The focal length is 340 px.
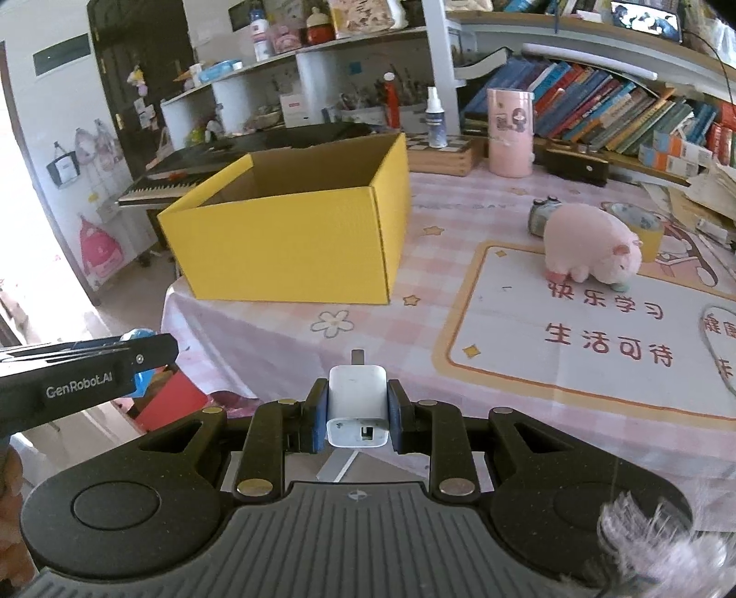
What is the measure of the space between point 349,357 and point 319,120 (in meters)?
0.856

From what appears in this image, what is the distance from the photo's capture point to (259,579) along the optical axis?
0.035 metres

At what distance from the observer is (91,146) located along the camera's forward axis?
65.45 inches

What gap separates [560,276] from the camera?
0.992 ft

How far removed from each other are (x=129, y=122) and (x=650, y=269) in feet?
8.549

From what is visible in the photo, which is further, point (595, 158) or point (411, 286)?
point (595, 158)

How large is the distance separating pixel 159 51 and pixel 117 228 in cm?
135.0

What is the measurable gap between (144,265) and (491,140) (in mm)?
2554

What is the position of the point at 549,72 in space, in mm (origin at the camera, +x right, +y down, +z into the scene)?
(414, -497, 520)

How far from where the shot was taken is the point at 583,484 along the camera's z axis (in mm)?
49

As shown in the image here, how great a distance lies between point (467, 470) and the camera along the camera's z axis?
61 mm

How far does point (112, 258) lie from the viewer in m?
2.024

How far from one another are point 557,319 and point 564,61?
2.052 ft

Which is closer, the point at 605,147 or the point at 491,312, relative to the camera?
the point at 491,312

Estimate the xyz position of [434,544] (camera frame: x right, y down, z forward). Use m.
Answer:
(0.012, 0.036, 0.042)

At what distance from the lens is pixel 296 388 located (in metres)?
0.375

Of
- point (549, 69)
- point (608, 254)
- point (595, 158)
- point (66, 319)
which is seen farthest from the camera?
point (66, 319)

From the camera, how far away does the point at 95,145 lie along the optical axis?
1.686m

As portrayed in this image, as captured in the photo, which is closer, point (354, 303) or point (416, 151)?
point (354, 303)

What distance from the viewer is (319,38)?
688 millimetres

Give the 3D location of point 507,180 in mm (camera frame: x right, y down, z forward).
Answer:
(270, -223, 539)

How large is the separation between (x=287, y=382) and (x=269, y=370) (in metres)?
0.028

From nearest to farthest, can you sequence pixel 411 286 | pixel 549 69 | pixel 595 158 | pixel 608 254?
pixel 608 254
pixel 411 286
pixel 595 158
pixel 549 69
